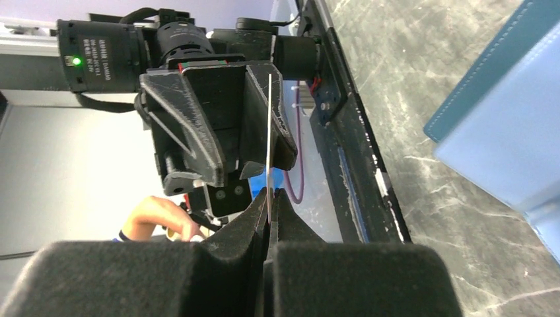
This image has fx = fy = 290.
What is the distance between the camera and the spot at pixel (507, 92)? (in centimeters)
About 13.4 cm
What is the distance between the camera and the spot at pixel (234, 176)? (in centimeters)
About 27.4 cm
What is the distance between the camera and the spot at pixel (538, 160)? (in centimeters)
About 14.0 cm
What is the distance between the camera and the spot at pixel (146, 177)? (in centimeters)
About 280.9 cm
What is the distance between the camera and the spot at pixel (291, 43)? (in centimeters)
About 39.2 cm
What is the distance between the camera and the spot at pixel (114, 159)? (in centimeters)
About 281.8 cm
